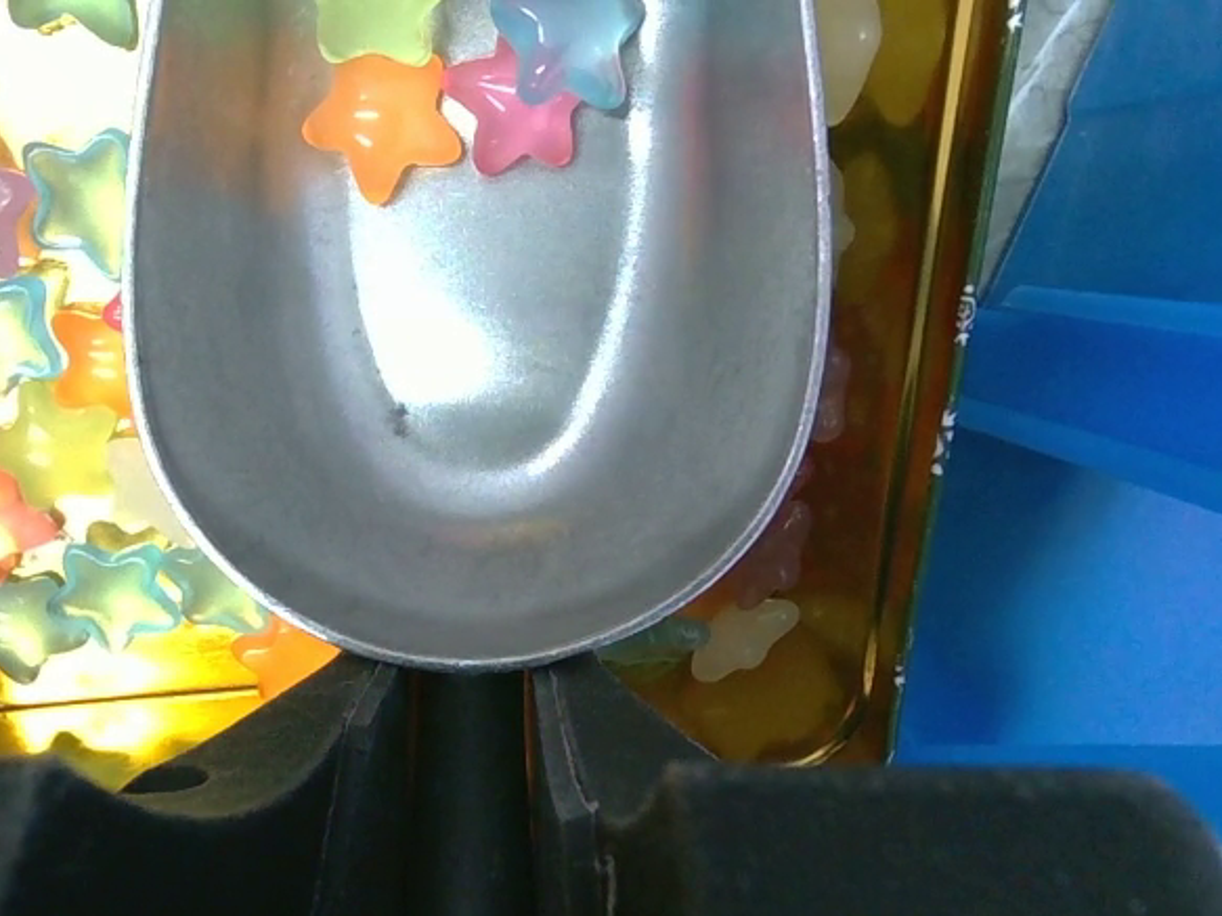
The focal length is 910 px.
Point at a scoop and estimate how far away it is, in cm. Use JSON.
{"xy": [472, 378], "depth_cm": 13.5}
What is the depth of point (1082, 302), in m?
0.129
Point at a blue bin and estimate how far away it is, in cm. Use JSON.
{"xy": [1151, 613], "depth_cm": 11.0}
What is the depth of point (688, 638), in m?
0.154
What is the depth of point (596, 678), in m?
0.104
